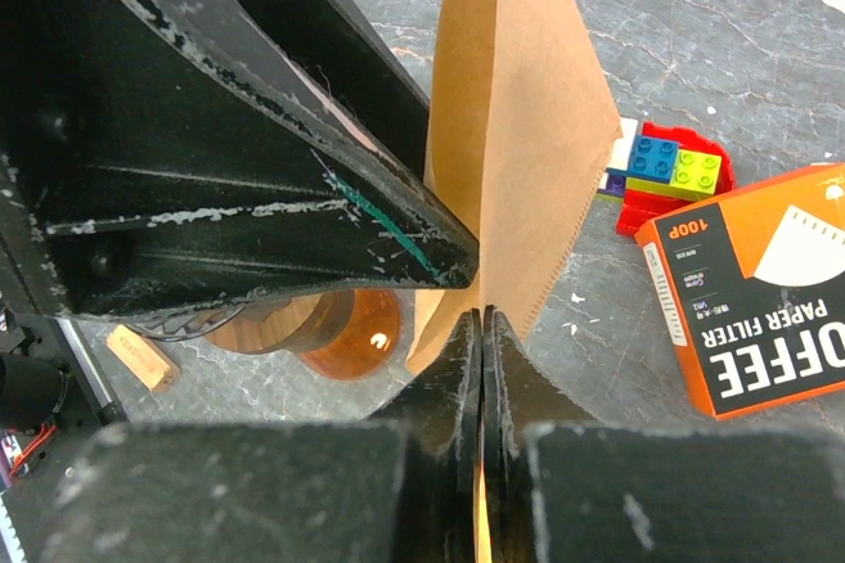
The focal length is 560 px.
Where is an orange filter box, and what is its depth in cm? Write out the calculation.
Position in the image: (790, 325)
Edge pixels: (743, 189), (813, 395)
Span in pixels = √((813 - 743)² + (395 - 189)²) = 218 px
Physical span ≈ 13.6 cm
Distance = focal length · physical span / span in pixels = 560 · 13.6 / 218 = 34.9 cm
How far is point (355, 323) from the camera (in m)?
0.416
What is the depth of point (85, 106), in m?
0.091
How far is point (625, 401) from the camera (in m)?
0.411
